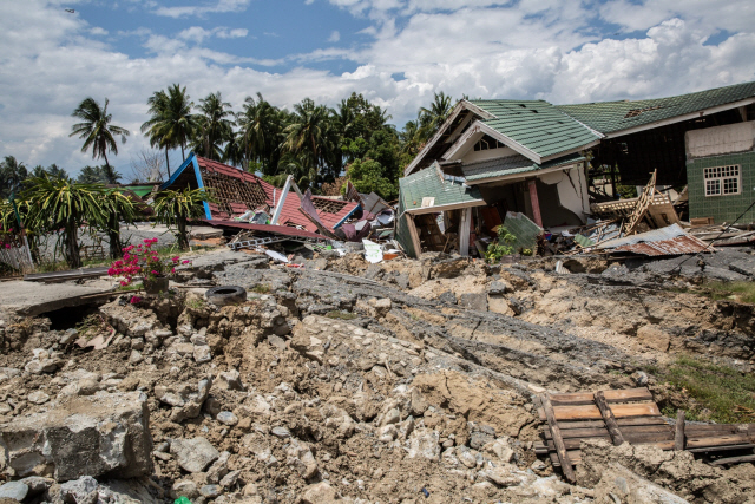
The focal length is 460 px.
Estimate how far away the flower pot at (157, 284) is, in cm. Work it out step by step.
Edge pixels: (143, 285), (168, 283)
Real size ≈ 34.0 cm
Size in the image = √((168 − 143)² + (285 − 283)²) = 25 px
Distance = focal length × real size ÷ size in the image = 460 × 34.0 ÷ 25 = 625.6 cm
